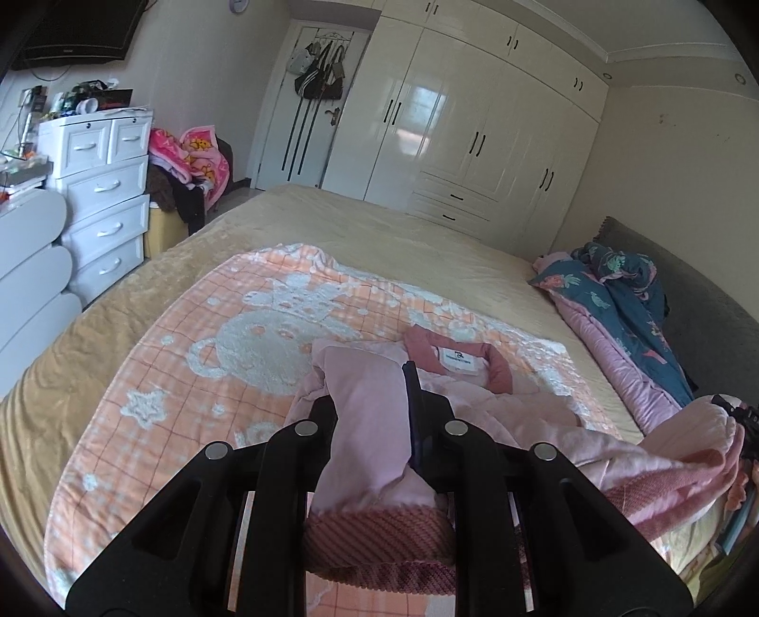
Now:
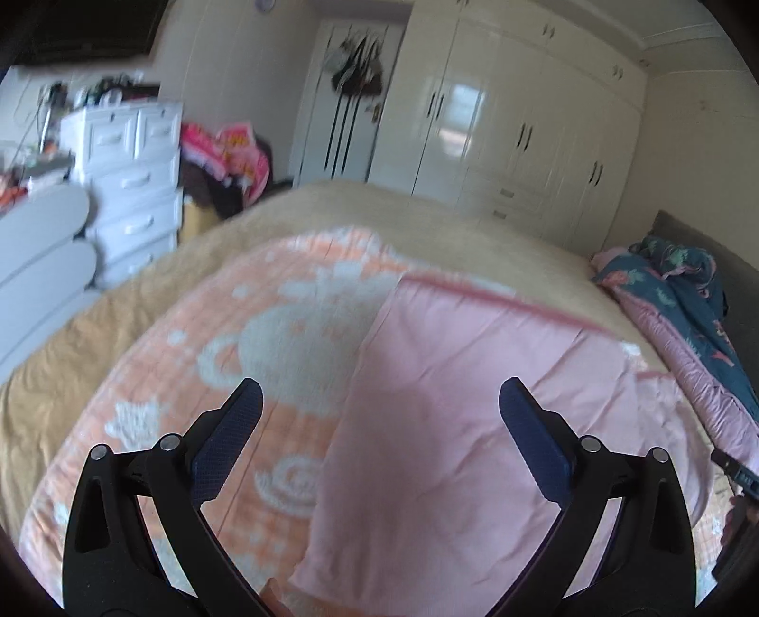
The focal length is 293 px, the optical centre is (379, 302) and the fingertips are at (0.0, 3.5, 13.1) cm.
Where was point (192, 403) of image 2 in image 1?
[186, 389]
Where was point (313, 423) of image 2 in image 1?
[272, 400]
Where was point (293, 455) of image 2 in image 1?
[260, 422]
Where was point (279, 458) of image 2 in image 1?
[250, 424]
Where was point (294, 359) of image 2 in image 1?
[257, 354]
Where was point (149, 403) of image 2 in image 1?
[153, 390]
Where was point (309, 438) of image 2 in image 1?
[269, 411]
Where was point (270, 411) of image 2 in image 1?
[242, 392]
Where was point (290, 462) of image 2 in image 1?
[257, 427]
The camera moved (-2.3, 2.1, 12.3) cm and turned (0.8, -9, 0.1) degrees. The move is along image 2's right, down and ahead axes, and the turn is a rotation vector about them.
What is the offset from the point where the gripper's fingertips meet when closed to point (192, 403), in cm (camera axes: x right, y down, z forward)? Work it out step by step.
In image 1: (186, 389)
Lens distortion: too large to triangulate
Estimated depth ≈ 23.8 cm
Right of the camera ≈ -18.8 cm
Down from the camera ≈ 10.2 cm
Offset = (right, down, depth) - fingertips = (-18.8, 10.2, 23.8) - (0.0, 3.5, 13.1) = (-18.8, 6.7, 10.7) cm
Between the fingers? no
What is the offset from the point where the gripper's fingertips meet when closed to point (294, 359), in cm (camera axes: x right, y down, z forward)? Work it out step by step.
In image 1: (257, 354)
Lens distortion: too large to triangulate
Estimated depth ≈ 33.5 cm
Right of the camera ≈ -10.1 cm
Down from the camera ≈ 6.9 cm
Offset = (right, down, depth) - fingertips = (-10.1, 6.9, 33.5) - (0.0, 3.5, 13.1) = (-10.1, 3.4, 20.4) cm
Between the fingers? no
